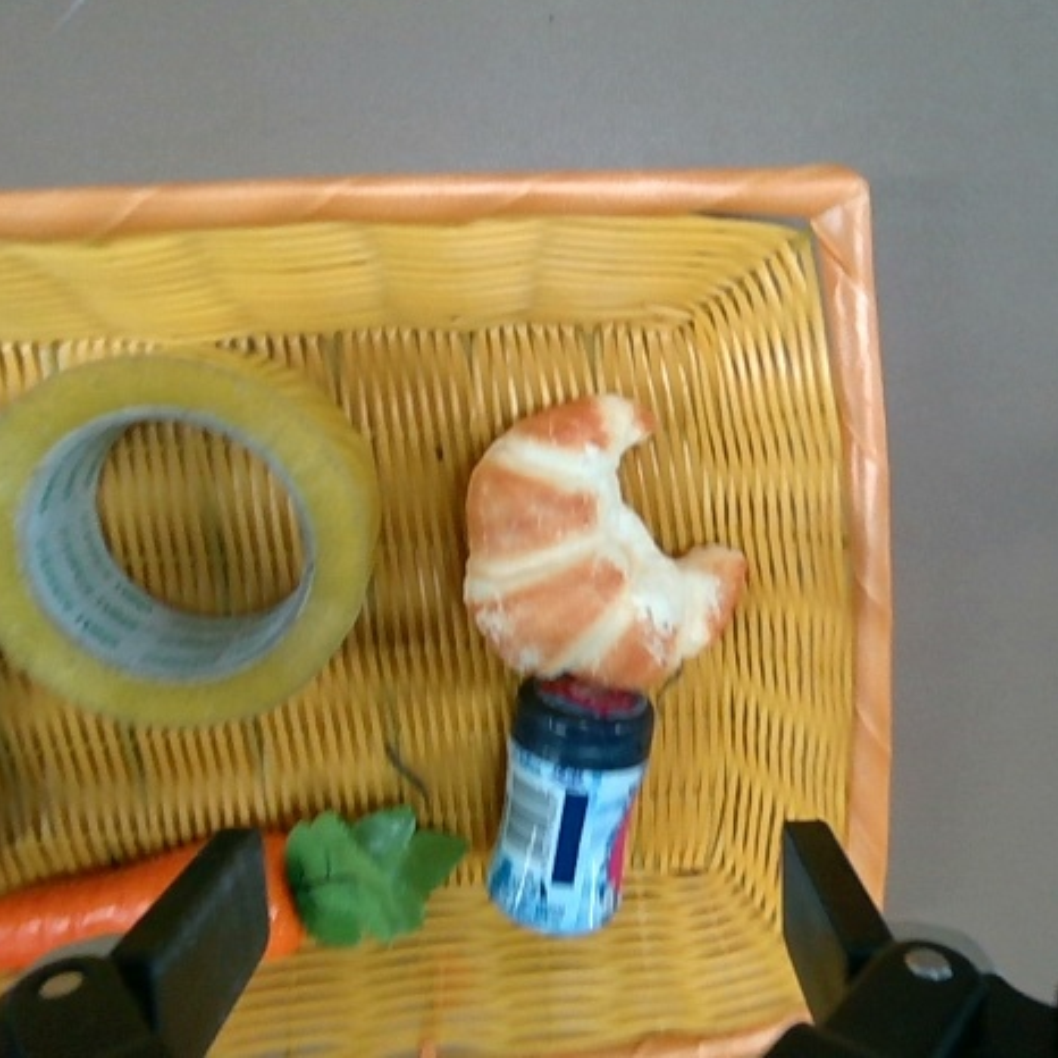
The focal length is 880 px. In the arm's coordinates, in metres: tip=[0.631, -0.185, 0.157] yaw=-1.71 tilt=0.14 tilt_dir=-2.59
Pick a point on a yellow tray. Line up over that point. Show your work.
Yellow tray: at (450, 303)
Going straight down, the gripper lands at: (513, 632)
Gap right in the image ≈ -0.016 m
Gap up in the image ≈ 0.099 m
Image right, in the arm's axes = (cos(yaw), sin(yaw)) = (cos(-1.71), sin(-1.71)) = (-0.139, -0.990)
Image up, in the arm's axes = (-sin(yaw), cos(yaw)) = (0.990, -0.139)
Move = gap right × image right + gap up × image up = -0.016 × (-0.139, -0.990) + 0.099 × (0.990, -0.139) = (0.100, 0.002) m
Target = tip + move = (0.631, -0.185) + (0.100, 0.002) = (0.731, -0.183) m
Length of the move = √(0.100² + 0.002²) = 0.100 m
Lined up before moving (within 0.02 m)? 0.100 ≥ 0.02, so no
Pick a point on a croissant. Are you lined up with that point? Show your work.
Croissant: at (571, 591)
Going straight down, the gripper lands at: (513, 632)
Gap right in the image ≈ 0.017 m
Gap up in the image ≈ 0.013 m
Image right, in the arm's axes = (cos(yaw), sin(yaw)) = (cos(-1.71), sin(-1.71)) = (-0.139, -0.990)
Image up, in the arm's axes = (-sin(yaw), cos(yaw)) = (0.990, -0.139)
Move = gap right × image right + gap up × image up = 0.017 × (-0.139, -0.990) + 0.013 × (0.990, -0.139) = (0.011, -0.019) m
Target = tip + move = (0.631, -0.185) + (0.011, -0.019) = (0.642, -0.204) m
Length of the move = √(0.011² + (-0.019)²) = 0.022 m
Lined up (within 0.02 m)? 0.022 ≥ 0.02, so no
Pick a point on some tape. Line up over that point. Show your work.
Tape: at (46, 586)
Going straight down, the gripper lands at: (513, 632)
Gap right in the image ≈ -0.135 m
Gap up in the image ≈ 0.019 m
Image right, in the arm's axes = (cos(yaw), sin(yaw)) = (cos(-1.71), sin(-1.71)) = (-0.139, -0.990)
Image up, in the arm's axes = (-sin(yaw), cos(yaw)) = (0.990, -0.139)
Move = gap right × image right + gap up × image up = -0.135 × (-0.139, -0.990) + 0.019 × (0.990, -0.139) = (0.038, 0.131) m
Target = tip + move = (0.631, -0.185) + (0.038, 0.131) = (0.669, -0.054) m
Length of the move = √(0.038² + 0.131²) = 0.136 m
Lined up before moving (within 0.02 m)? 0.136 ≥ 0.02, so no
